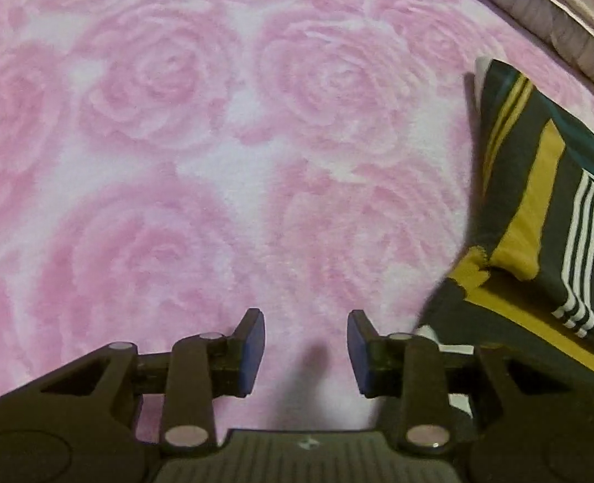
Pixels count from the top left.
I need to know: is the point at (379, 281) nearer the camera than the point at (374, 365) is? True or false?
false
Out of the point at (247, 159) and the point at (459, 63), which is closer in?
the point at (247, 159)
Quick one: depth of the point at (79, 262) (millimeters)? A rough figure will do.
165 millimeters
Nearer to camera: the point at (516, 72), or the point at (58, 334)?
the point at (58, 334)
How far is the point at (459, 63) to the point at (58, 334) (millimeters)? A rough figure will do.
345 millimeters
